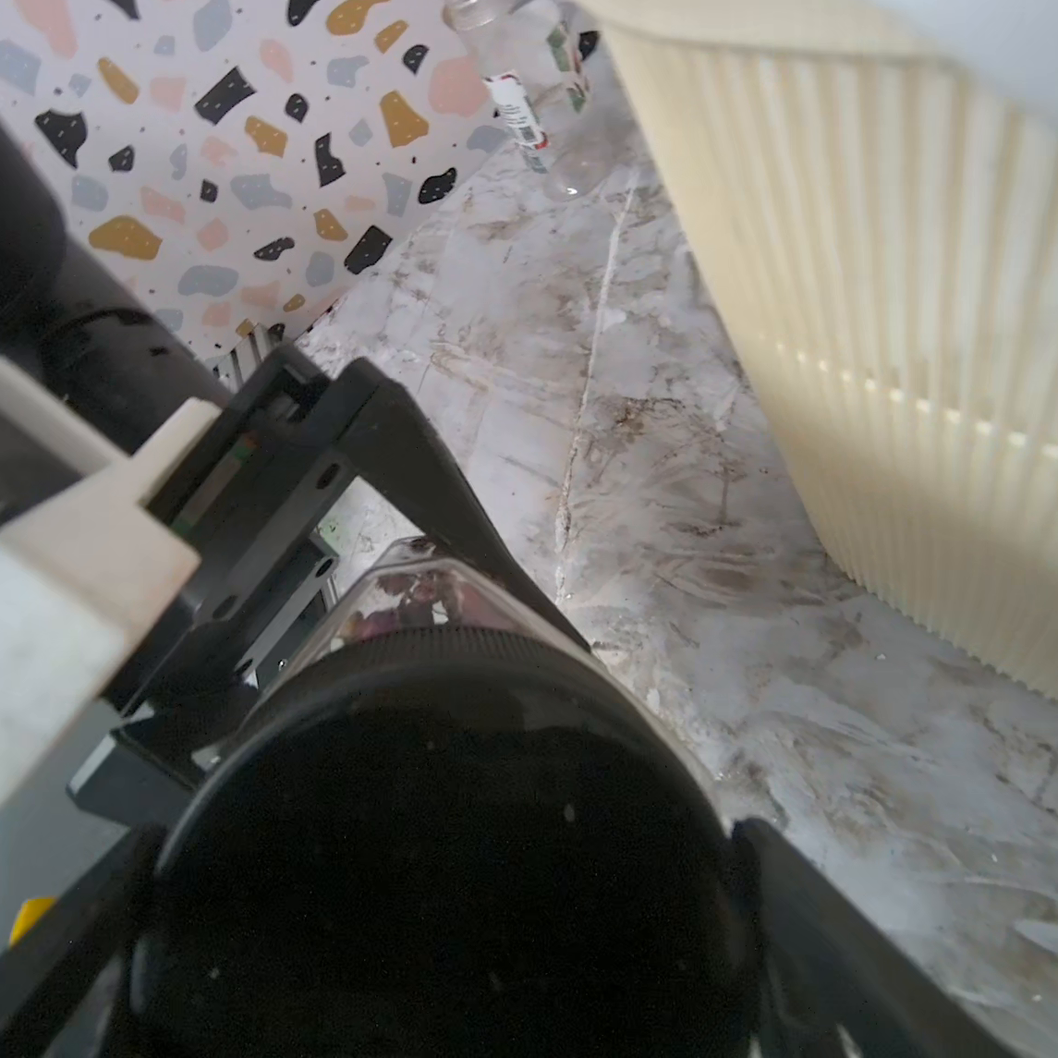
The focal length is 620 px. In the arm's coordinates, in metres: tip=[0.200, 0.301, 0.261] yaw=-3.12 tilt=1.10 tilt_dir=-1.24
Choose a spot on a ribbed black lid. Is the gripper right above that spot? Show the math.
Ribbed black lid: pixel (439, 860)
Going straight down, the gripper lands at: (454, 853)
Error right in the image ≈ 0.008 m, ignoring height (the point only appears left of the landing spot because of the viewpoint)
Error up in the image ≈ -0.002 m
Image right, in the arm's axes = (cos(yaw), sin(yaw)) = (cos(-3.12), sin(-3.12)) = (-1.000, -0.022)
Image up, in the arm's axes = (-sin(yaw), cos(yaw)) = (0.022, -1.000)
Move = error right * image right + error up * image up = 0.008 * (-1.000, -0.022) + (-0.002) * (0.022, -1.000) = (-0.008, 0.002) m
New position = tip + move = (0.200, 0.301) + (-0.008, 0.002) = (0.192, 0.303) m
Distance to move = sqrt((-0.008)^2 + 0.002^2) = 0.008 m
Lined up (within 0.02 m)? 0.008 < 0.02, so yes
